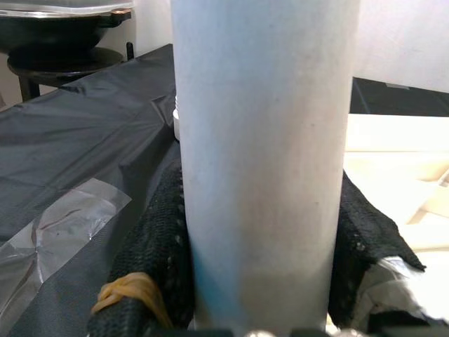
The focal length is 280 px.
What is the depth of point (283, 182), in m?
0.052
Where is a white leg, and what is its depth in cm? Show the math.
Pixel: (264, 162)
Opposite edges: (182, 168), (342, 168)
Size in pixels = 342 − 182 = 160 px
Actual size ≈ 3.2 cm
Depth = focal length × actual size ÷ size in pixels = 280 × 3.2 ÷ 160 = 5.6 cm
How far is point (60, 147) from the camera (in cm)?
30.1
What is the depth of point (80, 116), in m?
0.361
